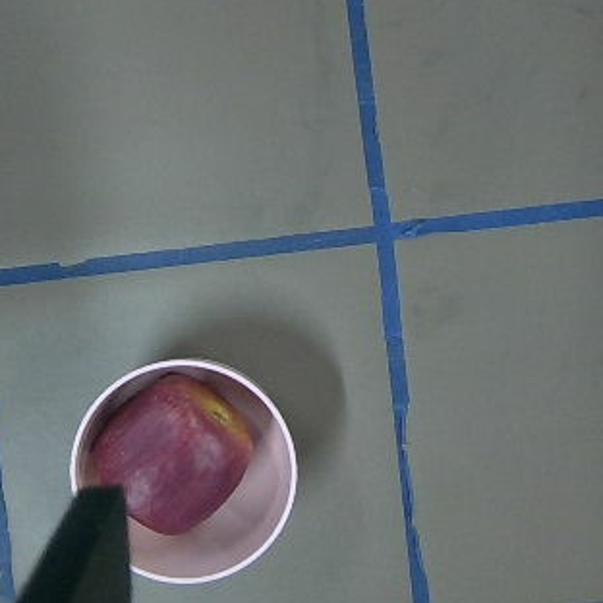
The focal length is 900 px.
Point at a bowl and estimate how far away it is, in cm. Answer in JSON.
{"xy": [223, 544], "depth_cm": 50.7}
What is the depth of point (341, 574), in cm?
53.5
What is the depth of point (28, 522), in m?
0.535
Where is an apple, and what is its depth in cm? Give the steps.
Location: (176, 445)
Edges: (124, 403), (223, 503)
Span in the image = sqrt((223 - 124)^2 + (503 - 403)^2) = 141 px
Actual span: about 7.7 cm
Distance = focal length * actual span / span in the image = 900 * 7.7 / 141 = 49.1 cm
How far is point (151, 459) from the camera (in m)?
0.479
